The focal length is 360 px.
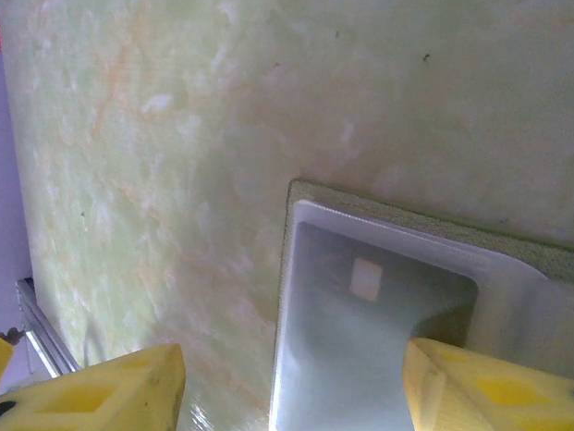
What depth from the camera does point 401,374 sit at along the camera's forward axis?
0.340ft

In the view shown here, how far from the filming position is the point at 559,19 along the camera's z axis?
0.071m

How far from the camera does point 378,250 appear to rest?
10.3cm

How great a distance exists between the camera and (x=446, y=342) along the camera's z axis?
0.307 ft

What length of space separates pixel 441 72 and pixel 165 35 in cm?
12.7

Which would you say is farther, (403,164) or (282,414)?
(282,414)

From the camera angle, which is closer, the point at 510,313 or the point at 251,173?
the point at 510,313

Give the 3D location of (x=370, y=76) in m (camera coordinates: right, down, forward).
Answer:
(0.023, -0.039, 0.100)

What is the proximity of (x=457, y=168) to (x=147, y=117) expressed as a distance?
15.4 cm

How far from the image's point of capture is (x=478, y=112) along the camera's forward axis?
83 millimetres

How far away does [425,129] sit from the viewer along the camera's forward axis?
9.2 centimetres

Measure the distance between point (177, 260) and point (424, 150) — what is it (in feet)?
0.459

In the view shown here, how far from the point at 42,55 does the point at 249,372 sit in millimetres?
284

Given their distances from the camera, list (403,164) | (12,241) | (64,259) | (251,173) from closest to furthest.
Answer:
(403,164) < (251,173) < (64,259) < (12,241)

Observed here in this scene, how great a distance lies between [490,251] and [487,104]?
34mm

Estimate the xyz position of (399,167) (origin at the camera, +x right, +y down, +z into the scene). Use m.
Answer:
(0.031, -0.013, 0.099)

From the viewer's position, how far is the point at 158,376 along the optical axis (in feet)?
0.253

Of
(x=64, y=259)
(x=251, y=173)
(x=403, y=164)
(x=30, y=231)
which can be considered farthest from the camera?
(x=30, y=231)

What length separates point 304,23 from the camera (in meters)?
0.111

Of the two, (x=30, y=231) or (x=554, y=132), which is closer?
(x=554, y=132)

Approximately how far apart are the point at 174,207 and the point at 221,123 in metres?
0.058

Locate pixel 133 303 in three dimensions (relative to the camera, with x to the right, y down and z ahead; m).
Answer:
(-0.102, 0.059, 0.239)

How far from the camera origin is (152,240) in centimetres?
20.3
